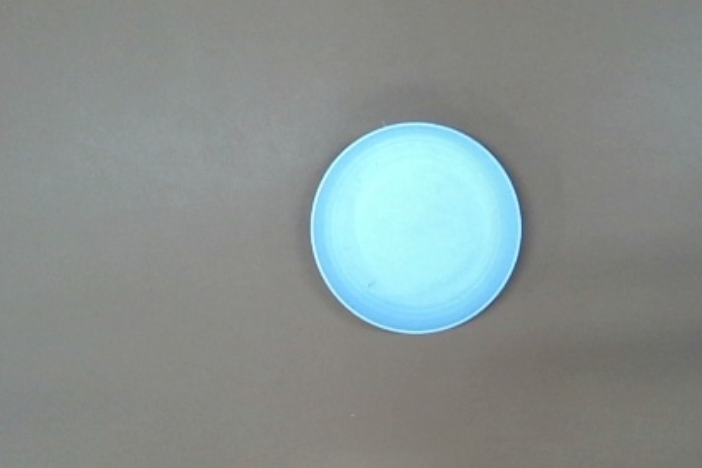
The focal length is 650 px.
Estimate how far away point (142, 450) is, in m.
0.687
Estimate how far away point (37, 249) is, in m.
0.657
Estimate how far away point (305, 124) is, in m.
0.624
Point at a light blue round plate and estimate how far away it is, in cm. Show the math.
Pixel: (415, 208)
Edge pixels: (416, 122), (416, 333)
Size in pixels = 333 - 122 = 211 px
True size ≈ 19.9 cm
Depth = focal length × true size / size in pixels = 650 × 19.9 / 211 = 61.3 cm
